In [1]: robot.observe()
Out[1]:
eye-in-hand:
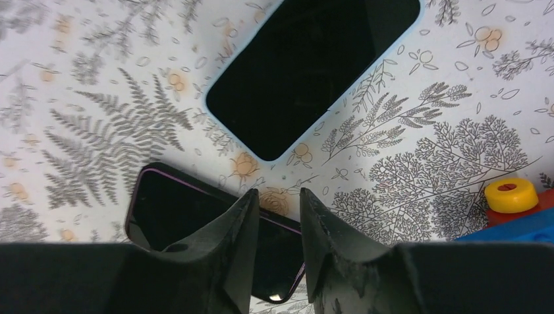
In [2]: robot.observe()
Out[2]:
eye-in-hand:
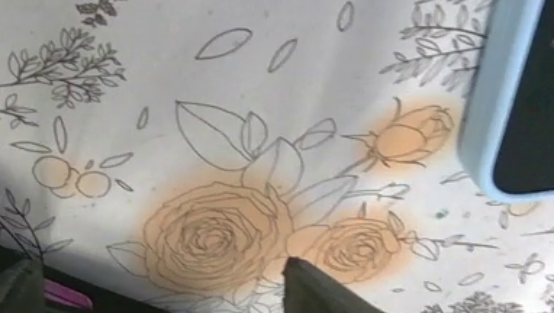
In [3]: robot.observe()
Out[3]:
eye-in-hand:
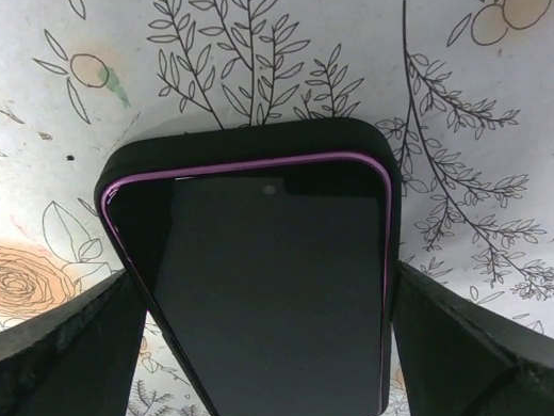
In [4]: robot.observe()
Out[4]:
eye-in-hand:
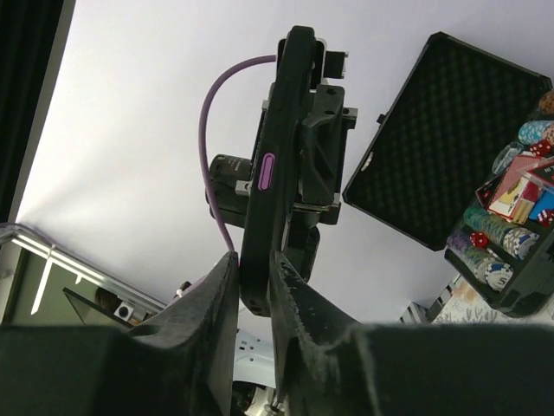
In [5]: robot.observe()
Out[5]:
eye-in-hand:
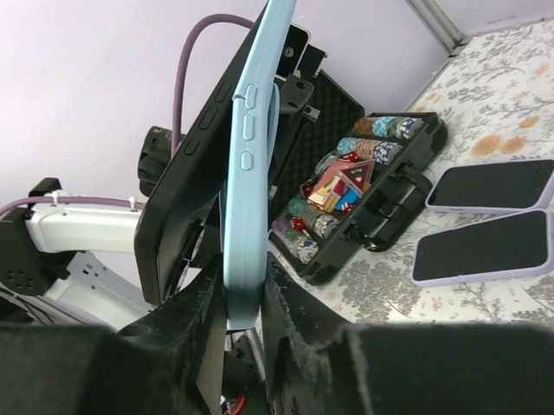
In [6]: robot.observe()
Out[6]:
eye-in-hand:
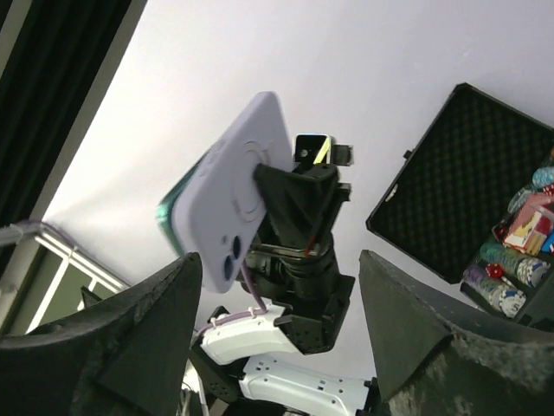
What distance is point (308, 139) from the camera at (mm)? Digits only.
404

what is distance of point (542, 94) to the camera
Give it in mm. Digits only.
707

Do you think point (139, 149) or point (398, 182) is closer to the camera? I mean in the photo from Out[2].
point (139, 149)

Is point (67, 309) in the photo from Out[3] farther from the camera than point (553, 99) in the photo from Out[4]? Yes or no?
no

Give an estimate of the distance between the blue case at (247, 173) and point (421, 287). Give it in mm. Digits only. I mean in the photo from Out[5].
411

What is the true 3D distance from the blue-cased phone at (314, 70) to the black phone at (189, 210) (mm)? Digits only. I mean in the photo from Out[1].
142

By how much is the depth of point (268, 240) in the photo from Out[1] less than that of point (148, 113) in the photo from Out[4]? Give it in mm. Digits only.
558

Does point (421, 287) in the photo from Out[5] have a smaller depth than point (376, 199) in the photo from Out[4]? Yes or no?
yes

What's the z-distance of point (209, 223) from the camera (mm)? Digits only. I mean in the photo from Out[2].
163

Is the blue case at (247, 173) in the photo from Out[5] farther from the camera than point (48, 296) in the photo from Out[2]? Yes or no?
no

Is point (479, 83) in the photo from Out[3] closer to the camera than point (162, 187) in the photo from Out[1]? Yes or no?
yes

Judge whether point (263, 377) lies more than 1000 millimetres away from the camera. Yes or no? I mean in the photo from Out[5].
no

